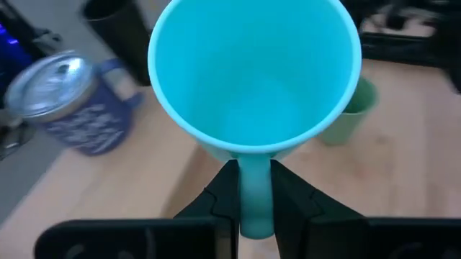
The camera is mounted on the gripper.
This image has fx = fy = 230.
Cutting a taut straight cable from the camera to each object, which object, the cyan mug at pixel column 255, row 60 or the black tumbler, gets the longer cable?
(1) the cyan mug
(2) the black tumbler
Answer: 2
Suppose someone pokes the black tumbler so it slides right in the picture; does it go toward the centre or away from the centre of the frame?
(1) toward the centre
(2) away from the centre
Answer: 1
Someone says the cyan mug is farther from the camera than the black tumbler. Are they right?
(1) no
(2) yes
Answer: 1
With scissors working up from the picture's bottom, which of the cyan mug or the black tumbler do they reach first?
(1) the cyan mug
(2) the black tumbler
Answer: 1
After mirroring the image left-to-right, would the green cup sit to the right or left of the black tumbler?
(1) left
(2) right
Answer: 1
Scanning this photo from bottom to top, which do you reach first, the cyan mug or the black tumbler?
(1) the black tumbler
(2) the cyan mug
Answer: 2
